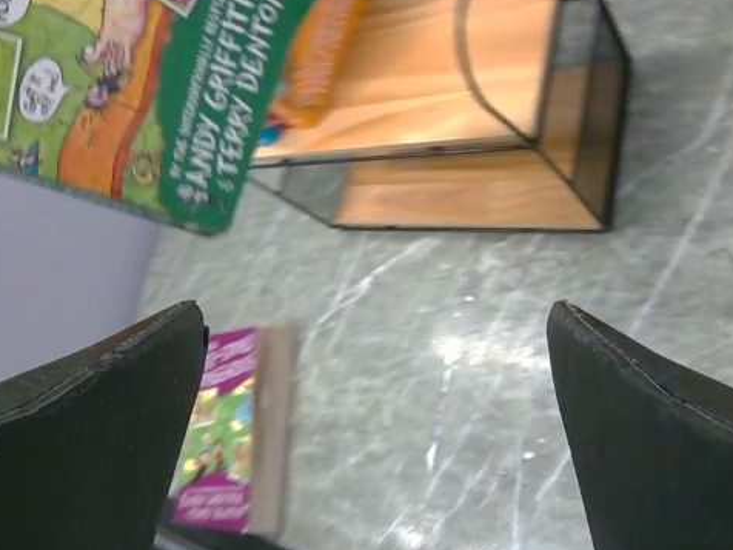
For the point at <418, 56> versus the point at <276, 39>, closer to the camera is the point at <276, 39>.
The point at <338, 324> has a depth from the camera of 0.627 m.
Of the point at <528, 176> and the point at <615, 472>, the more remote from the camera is the point at <528, 176>.
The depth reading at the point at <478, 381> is 0.515 m.
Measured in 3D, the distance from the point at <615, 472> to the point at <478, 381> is 0.419 m.
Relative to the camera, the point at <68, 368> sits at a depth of 0.103 m.
